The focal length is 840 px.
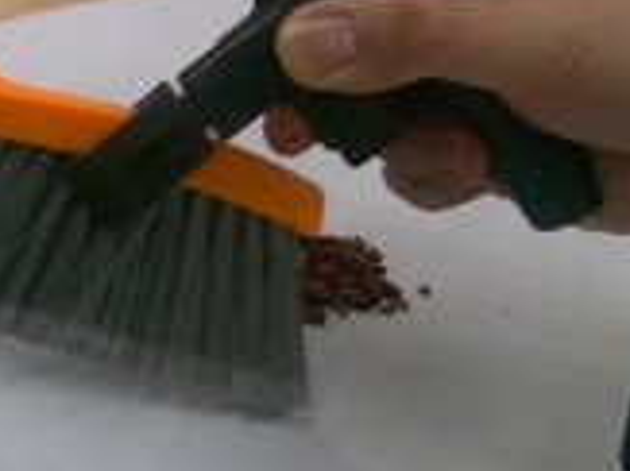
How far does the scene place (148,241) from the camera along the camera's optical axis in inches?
9.80

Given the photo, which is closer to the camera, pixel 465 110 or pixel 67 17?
pixel 465 110

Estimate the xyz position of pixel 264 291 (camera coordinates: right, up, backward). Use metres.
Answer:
(-0.016, -0.017, -0.262)

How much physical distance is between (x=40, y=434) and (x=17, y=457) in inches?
0.47

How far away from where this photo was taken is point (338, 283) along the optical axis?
0.35 meters

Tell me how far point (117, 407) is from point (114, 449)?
1.8 cm

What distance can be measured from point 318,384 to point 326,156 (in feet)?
0.58

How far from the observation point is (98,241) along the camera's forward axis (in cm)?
24.4

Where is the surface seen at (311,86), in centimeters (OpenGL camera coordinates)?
(-0.2, 3.6, -21.5)

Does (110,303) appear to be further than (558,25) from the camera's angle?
Yes

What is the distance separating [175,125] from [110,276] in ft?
0.16

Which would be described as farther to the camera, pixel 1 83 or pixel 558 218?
pixel 558 218

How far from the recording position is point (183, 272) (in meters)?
0.25

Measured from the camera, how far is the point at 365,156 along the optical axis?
24.4cm

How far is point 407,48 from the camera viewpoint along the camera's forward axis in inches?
8.23

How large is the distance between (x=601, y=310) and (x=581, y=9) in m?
0.20

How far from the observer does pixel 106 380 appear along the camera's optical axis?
26.9cm

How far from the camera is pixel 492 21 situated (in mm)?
214

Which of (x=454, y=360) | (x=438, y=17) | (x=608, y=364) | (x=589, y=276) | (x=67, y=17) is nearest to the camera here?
(x=438, y=17)

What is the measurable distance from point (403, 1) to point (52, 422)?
15.5cm

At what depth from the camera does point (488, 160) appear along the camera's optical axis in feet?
0.85

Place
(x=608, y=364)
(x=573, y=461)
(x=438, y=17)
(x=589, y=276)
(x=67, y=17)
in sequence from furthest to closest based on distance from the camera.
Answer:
(x=67, y=17) → (x=589, y=276) → (x=608, y=364) → (x=573, y=461) → (x=438, y=17)

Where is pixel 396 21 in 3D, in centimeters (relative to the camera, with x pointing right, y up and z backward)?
(1.7, 5.0, -20.8)
